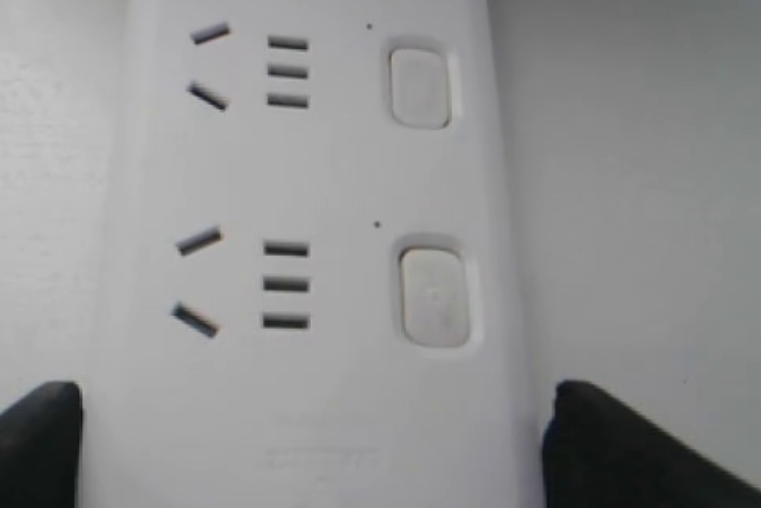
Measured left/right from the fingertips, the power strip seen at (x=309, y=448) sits 0.2 cm to the left.
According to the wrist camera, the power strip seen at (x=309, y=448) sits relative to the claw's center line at 1.0 cm up.
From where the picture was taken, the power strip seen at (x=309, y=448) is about 10.7 cm away.
